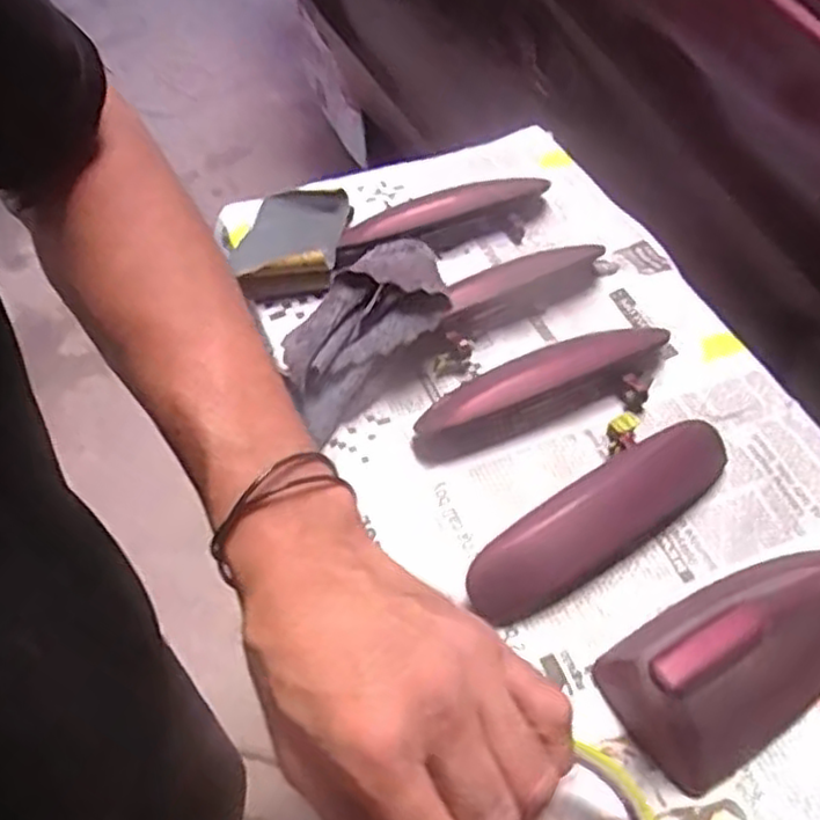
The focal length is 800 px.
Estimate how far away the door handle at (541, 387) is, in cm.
47.0
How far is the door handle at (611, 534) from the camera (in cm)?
41.3
